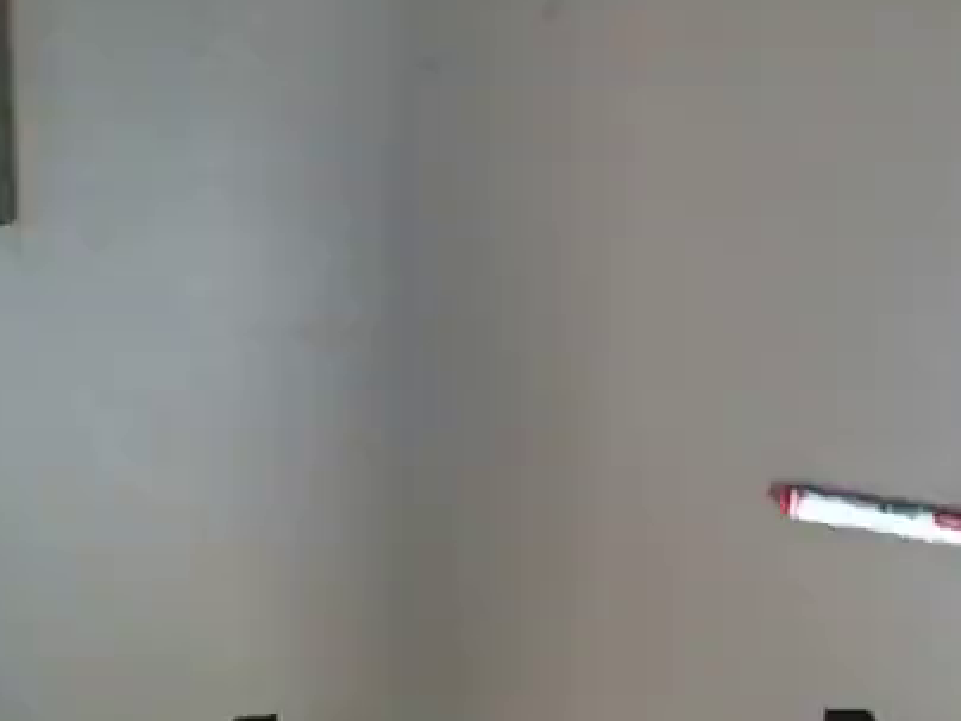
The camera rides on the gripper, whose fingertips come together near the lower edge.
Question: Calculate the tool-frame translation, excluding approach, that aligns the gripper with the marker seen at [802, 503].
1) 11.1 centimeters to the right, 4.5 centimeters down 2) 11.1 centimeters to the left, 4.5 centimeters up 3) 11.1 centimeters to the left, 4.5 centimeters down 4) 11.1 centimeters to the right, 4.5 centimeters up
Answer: 1

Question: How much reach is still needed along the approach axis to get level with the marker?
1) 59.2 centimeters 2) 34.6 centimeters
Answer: 2

